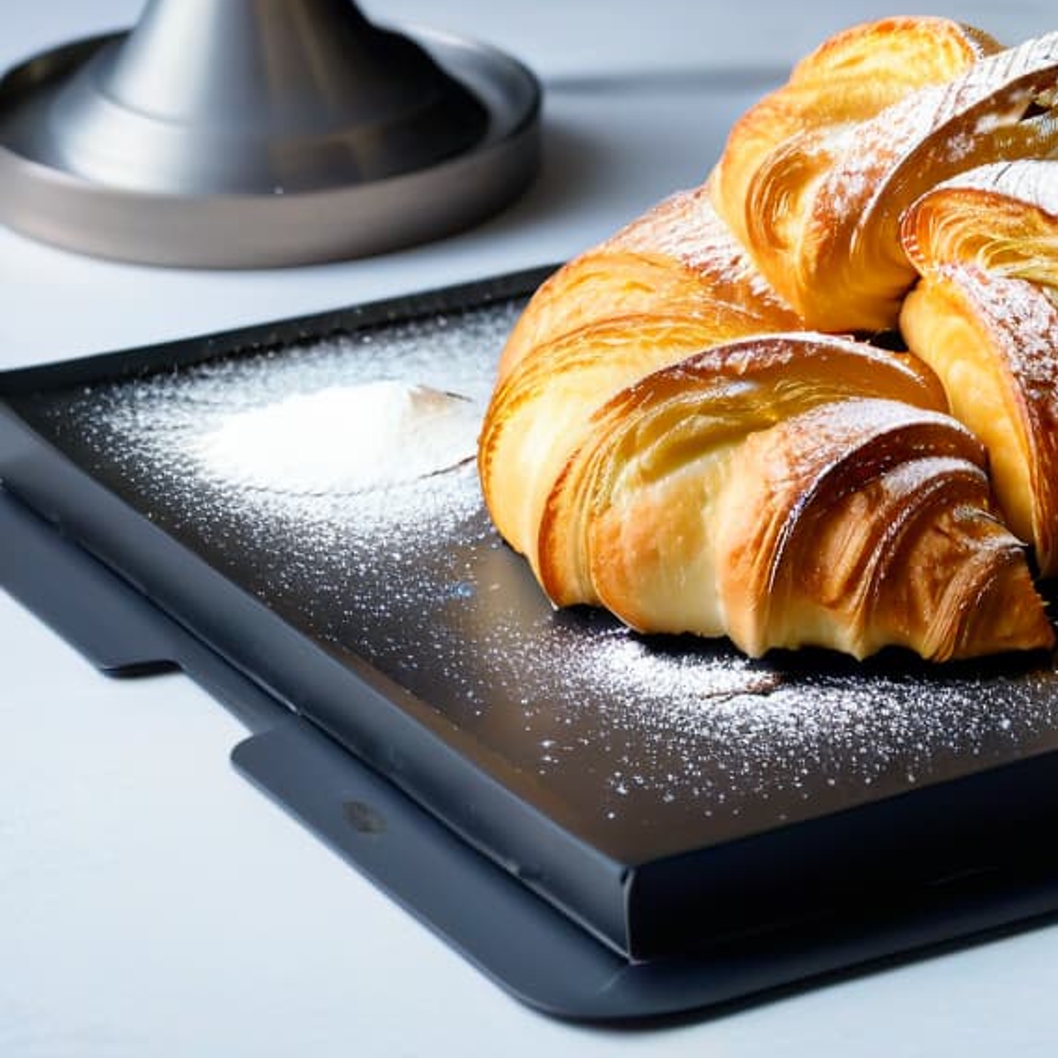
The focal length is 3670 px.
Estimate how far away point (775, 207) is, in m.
0.649
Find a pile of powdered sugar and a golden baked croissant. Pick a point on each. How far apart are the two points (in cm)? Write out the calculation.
Pile of powdered sugar: at (341, 440), depth ≈ 66.7 cm
Golden baked croissant: at (1014, 360), depth ≈ 61.1 cm
Gap in the image plane ≈ 12.2 cm
Depth gap = 66.7 - 61.1 = 5.6 cm
Distance = sqrt(gap in the image plane^2 + depth gap^2) = sqrt(12.2^2 + 5.6^2) = 13.4 cm
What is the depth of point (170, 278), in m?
0.788
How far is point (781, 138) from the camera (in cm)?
66.5
